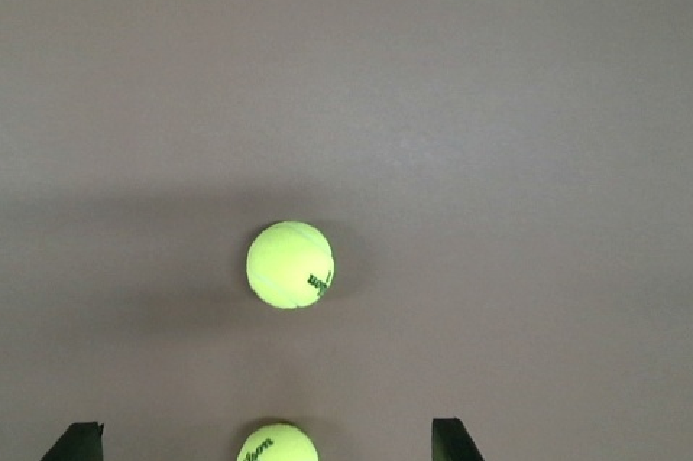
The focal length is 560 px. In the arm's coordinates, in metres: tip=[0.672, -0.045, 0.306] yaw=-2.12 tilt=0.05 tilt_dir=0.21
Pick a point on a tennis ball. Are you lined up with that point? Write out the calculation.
Tennis ball: pixel (290, 260)
Going straight down, the gripper lands at: (298, 279)
Error right in the picture ≈ -0.006 m
Error up in the picture ≈ 0.014 m
Picture right, in the arm's axes = (cos(yaw), sin(yaw)) = (cos(-2.12), sin(-2.12)) = (-0.522, -0.853)
Picture up, in the arm's axes = (-sin(yaw), cos(yaw)) = (0.853, -0.522)
Move = error right · picture right + error up · picture up = -0.006 · (-0.522, -0.853) + 0.014 · (0.853, -0.522) = (0.015, -0.002) m
Target = tip + move = (0.672, -0.045) + (0.015, -0.002) = (0.687, -0.047) m
Distance to move = √(0.015² + (-0.002)²) = 0.015 m
Lined up (within 0.02 m)? 0.015 < 0.02, so yes
